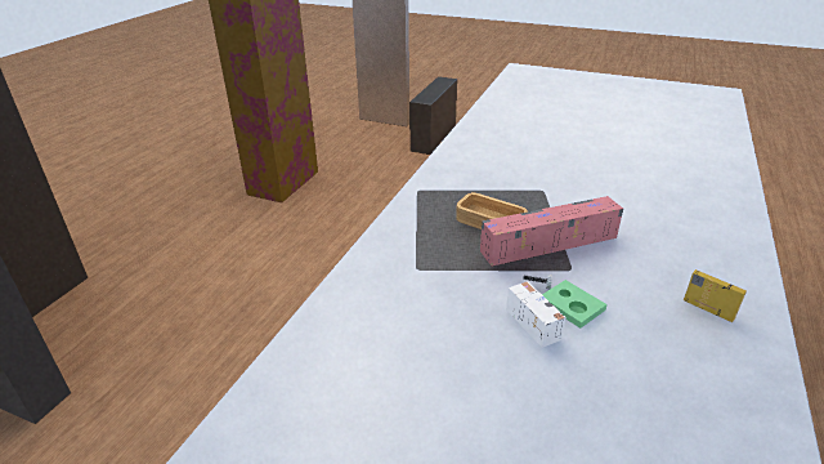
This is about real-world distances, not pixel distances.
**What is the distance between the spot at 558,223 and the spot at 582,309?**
16.8 centimetres

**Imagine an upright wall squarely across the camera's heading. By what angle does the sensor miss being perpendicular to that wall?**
56°

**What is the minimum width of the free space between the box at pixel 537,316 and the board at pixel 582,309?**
2.3 centimetres

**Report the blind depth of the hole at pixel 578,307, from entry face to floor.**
1.1 centimetres

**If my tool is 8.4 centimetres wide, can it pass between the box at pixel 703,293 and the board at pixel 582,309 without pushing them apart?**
yes

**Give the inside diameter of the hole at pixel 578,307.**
2.8 centimetres

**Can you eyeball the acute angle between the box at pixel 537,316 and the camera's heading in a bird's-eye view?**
26°

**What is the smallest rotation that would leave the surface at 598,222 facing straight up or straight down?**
90°

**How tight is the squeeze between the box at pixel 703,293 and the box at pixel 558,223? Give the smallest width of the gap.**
17.9 centimetres

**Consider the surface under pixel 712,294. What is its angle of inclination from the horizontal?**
90°

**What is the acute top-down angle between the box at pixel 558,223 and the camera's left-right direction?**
19°

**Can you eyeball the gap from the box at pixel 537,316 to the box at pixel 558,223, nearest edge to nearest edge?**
10.6 centimetres

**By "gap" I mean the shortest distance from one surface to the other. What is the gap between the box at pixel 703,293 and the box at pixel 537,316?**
23.2 centimetres

